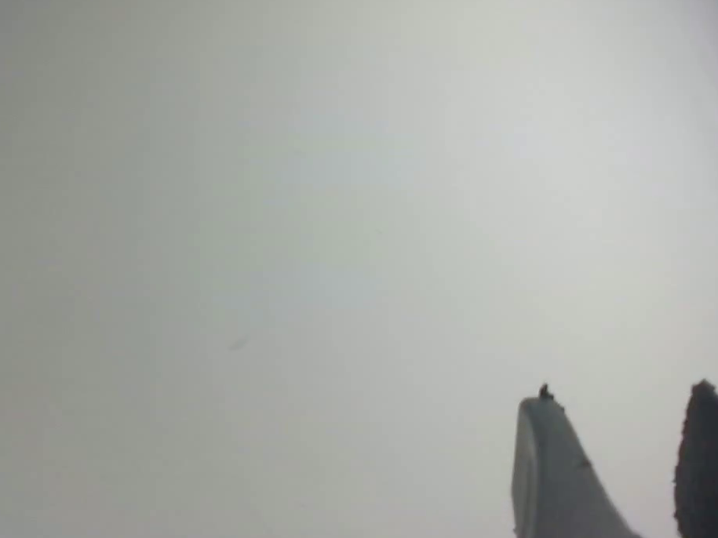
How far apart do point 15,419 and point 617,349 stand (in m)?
0.541

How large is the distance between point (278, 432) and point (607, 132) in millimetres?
446

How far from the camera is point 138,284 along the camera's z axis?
581 millimetres

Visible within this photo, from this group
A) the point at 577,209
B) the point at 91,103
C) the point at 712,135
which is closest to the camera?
the point at 91,103

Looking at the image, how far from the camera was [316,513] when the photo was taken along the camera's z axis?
0.596m

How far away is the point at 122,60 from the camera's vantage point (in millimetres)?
607

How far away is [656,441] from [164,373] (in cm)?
47.0

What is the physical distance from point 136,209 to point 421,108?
280mm

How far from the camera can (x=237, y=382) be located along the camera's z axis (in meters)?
0.593

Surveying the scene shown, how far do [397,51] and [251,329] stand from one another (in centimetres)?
30.0

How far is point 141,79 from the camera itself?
60.9cm

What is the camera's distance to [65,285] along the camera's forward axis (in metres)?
0.565

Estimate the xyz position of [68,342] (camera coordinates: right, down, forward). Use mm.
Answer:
(-230, 58, 559)

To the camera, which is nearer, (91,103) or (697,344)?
(91,103)

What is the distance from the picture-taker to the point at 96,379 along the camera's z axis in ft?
1.842

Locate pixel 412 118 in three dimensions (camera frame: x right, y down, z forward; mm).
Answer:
(50, -142, 676)

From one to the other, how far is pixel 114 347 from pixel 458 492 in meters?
0.323

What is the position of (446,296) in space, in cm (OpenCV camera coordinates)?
(8.1, 2.5, 65.8)

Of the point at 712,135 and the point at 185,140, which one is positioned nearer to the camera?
the point at 185,140

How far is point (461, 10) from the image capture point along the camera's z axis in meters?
0.709

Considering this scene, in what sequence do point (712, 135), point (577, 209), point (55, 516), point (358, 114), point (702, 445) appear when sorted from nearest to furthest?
point (702, 445), point (55, 516), point (358, 114), point (577, 209), point (712, 135)

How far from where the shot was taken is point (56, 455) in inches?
21.48

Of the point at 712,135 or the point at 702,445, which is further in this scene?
the point at 712,135
